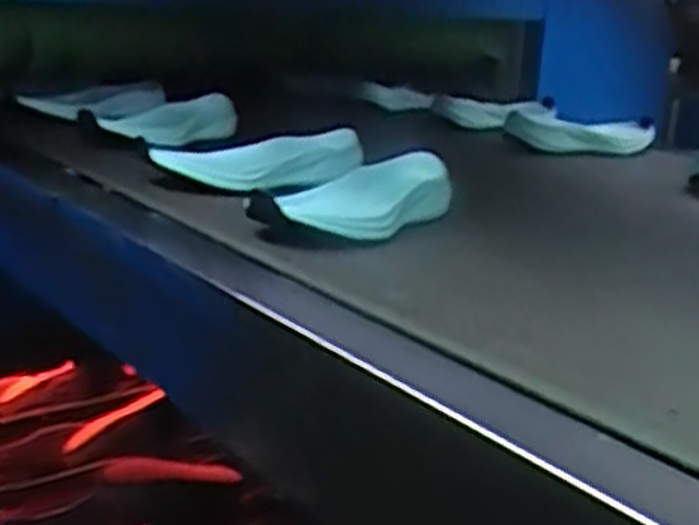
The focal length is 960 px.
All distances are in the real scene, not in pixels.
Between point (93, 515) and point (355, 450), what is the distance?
0.55m

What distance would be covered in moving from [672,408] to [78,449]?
3.482ft

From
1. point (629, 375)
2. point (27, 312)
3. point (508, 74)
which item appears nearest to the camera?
point (629, 375)

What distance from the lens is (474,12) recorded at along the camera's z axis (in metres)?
1.20

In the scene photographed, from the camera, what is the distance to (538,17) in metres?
1.26

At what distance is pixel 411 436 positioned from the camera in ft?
2.47

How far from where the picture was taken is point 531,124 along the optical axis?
103.2 cm

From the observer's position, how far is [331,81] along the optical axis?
112.2 centimetres

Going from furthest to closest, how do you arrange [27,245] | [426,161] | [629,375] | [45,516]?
[45,516]
[27,245]
[426,161]
[629,375]

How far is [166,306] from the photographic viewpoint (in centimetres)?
72.2

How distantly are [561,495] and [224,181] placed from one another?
1.221 feet

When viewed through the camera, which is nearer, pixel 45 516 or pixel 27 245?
pixel 27 245

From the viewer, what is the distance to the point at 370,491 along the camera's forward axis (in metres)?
0.81

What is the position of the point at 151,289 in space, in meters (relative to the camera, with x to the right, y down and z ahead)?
(-0.146, 0.020, 0.711)

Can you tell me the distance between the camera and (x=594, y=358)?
463 mm

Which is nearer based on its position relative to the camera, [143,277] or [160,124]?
[143,277]

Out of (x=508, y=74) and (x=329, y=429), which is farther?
(x=508, y=74)

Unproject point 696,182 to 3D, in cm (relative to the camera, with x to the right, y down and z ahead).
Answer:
(33.7, -7.7, 92.2)

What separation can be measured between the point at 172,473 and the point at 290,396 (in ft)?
1.60

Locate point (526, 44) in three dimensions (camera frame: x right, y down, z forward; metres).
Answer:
(0.235, -0.289, 1.264)

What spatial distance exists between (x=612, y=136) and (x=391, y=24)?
0.933 ft

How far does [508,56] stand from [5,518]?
0.87 metres

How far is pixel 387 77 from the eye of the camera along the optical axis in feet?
3.92
